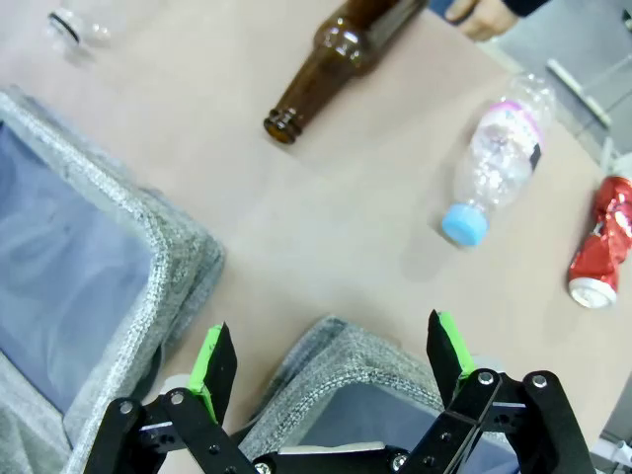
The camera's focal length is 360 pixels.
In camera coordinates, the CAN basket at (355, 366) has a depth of 15.1 centimeters.
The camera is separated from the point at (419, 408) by 24.6 centimeters.
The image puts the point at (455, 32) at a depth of 28.9 centimeters.
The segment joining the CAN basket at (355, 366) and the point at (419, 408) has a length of 13.3 centimeters.
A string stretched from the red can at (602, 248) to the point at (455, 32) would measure 24.6 centimeters.
